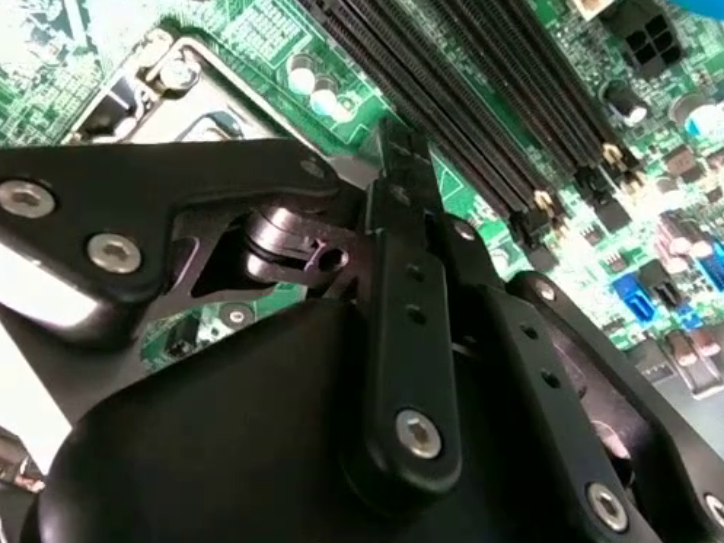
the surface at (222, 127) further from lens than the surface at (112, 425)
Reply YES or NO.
YES
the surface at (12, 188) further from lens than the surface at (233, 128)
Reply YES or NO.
NO
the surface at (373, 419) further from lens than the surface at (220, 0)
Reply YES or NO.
NO
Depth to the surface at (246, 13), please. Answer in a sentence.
The depth is 131 mm.
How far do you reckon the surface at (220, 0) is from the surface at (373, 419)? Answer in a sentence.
I get 105 mm.
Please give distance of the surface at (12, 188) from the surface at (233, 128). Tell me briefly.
Around 78 mm, point to point.
